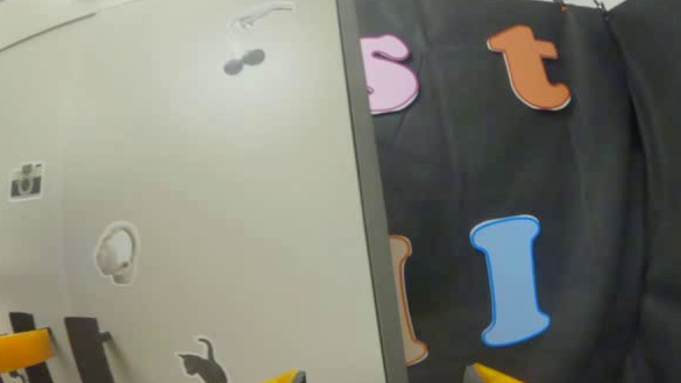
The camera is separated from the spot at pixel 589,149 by 29.3 in.
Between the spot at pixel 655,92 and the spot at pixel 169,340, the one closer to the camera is the spot at pixel 169,340.
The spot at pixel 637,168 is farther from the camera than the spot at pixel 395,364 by 18.8 in.
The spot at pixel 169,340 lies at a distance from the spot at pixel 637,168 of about 40.0 in.
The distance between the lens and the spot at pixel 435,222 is 29.6 in.
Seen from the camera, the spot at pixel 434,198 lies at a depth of 30.0 in.
